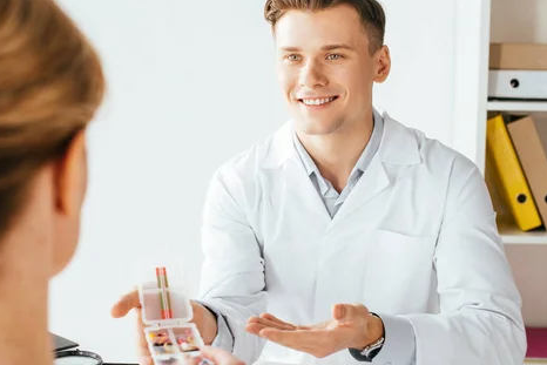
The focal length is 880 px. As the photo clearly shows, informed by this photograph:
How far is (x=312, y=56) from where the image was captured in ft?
6.65

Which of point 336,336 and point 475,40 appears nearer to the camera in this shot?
point 336,336

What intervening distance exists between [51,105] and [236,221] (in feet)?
4.49

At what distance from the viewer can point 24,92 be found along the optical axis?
66cm

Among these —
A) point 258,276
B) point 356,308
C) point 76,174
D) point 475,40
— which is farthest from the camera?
point 475,40

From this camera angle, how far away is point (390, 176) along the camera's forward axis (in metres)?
2.02

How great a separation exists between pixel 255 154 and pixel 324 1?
0.40 meters

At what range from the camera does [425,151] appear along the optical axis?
206cm

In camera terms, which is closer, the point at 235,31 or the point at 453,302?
the point at 453,302

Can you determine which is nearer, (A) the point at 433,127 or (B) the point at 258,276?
(B) the point at 258,276

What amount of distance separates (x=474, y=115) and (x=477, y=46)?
193mm

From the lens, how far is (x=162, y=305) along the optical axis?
4.75 ft

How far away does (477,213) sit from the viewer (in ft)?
6.31

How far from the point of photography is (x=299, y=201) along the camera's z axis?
2033 millimetres

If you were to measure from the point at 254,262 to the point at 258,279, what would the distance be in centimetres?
4

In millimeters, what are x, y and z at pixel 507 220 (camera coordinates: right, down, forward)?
(711, 114, 2689)

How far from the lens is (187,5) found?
2.74m

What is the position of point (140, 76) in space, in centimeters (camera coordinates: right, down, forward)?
(-42, -34, 278)

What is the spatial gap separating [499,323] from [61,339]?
85 centimetres

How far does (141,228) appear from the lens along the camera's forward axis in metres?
2.86

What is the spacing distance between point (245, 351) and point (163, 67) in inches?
50.1

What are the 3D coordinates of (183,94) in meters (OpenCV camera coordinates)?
(-0.29, -0.28, 2.78)

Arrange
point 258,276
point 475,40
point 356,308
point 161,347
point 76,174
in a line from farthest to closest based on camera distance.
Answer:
point 475,40, point 258,276, point 356,308, point 161,347, point 76,174
